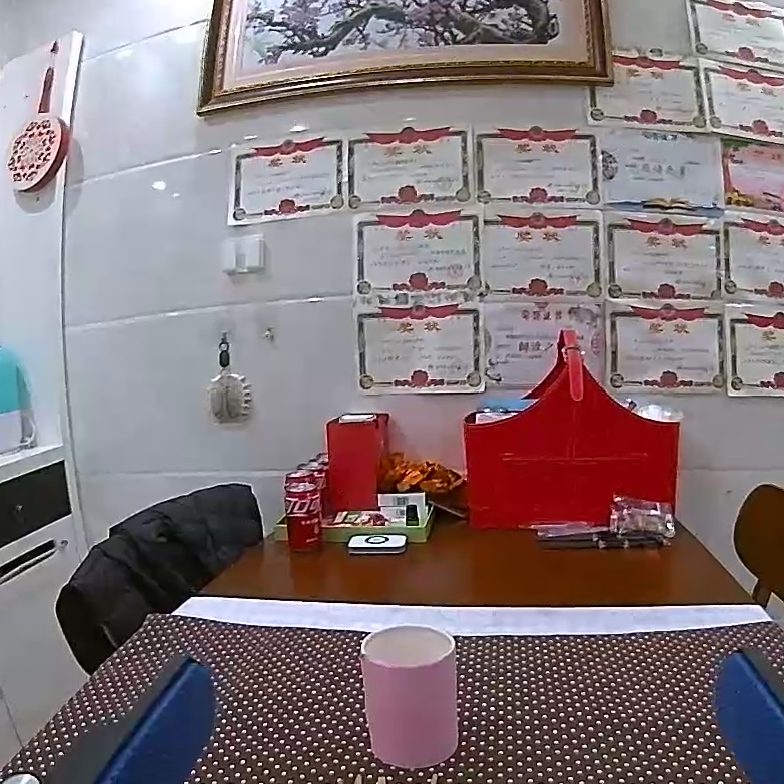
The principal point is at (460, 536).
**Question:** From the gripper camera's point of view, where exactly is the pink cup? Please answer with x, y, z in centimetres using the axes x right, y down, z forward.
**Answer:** (-4.2, 19.5, 49.0)

